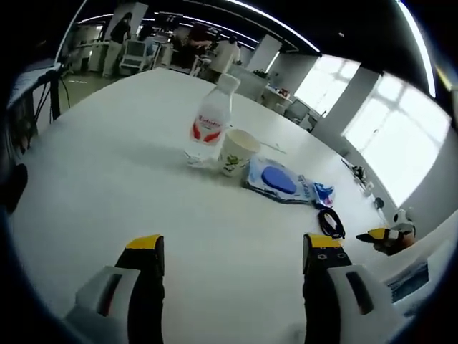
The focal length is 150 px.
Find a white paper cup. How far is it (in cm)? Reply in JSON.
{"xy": [237, 152], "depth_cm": 26.9}
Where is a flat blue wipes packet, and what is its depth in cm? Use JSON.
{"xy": [280, 181], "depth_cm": 36.8}
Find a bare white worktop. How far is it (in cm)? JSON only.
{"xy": [107, 179], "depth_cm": 17.9}
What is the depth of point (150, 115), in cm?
34.3
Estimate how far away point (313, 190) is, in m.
0.39
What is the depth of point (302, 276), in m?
0.21
